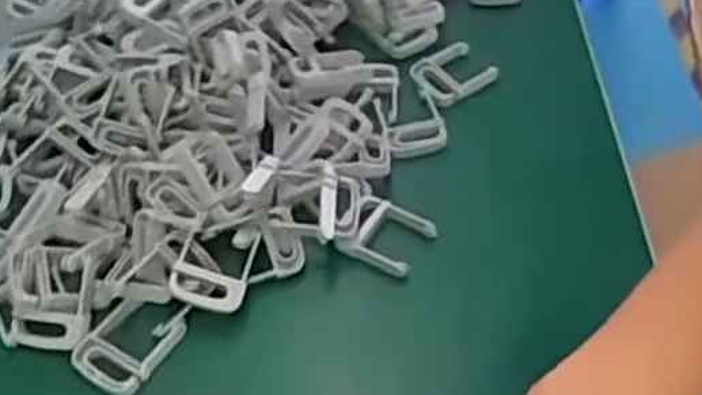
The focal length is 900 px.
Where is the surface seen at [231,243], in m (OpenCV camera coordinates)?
(-0.065, 0.025, 0.503)

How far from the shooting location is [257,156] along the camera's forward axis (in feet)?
1.74

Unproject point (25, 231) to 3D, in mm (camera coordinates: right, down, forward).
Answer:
(-174, 18, 496)

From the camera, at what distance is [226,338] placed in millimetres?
484

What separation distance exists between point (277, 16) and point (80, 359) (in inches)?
10.26

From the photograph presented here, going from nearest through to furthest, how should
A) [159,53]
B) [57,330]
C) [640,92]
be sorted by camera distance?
[57,330] → [159,53] → [640,92]

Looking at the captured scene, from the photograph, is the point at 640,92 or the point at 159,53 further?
the point at 640,92

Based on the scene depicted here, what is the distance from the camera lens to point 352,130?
1.769 feet

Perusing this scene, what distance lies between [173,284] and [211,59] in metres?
0.17

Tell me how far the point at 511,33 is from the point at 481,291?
199mm

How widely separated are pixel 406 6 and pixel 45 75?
238mm

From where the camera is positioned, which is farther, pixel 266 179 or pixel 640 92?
pixel 640 92

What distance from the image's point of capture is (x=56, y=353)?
47.3cm

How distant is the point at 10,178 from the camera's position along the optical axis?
0.54 m

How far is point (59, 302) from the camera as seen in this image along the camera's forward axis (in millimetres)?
476

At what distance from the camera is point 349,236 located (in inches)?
19.69

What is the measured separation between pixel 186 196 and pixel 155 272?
0.04 metres

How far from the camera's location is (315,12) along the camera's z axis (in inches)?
24.08

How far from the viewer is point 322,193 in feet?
1.63

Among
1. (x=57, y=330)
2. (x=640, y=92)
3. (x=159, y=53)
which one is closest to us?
(x=57, y=330)

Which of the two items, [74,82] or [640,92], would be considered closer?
[74,82]

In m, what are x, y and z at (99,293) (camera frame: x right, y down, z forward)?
(-0.132, 0.051, 0.487)

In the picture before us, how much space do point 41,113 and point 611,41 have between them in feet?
4.93
